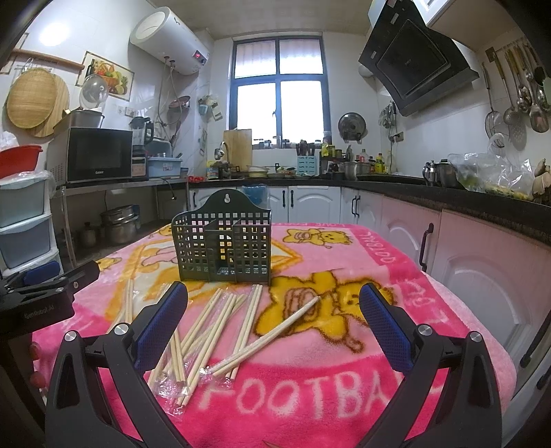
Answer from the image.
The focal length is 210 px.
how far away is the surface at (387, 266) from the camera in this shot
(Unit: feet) Roughly 1.2 feet from the viewpoint.
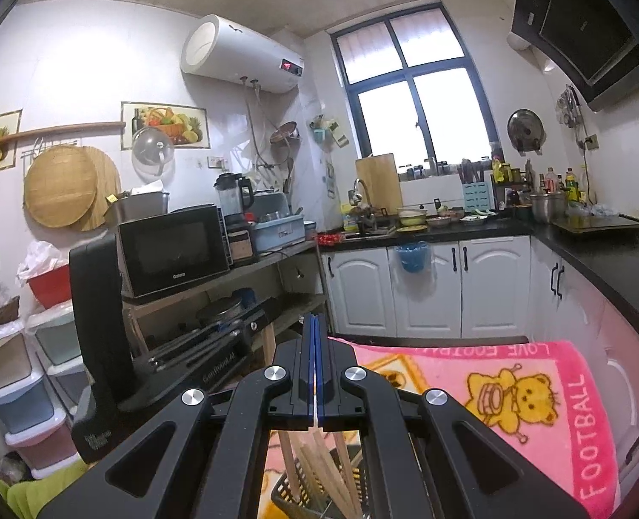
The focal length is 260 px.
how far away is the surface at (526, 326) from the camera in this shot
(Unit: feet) Roughly 3.6 feet from the viewpoint.
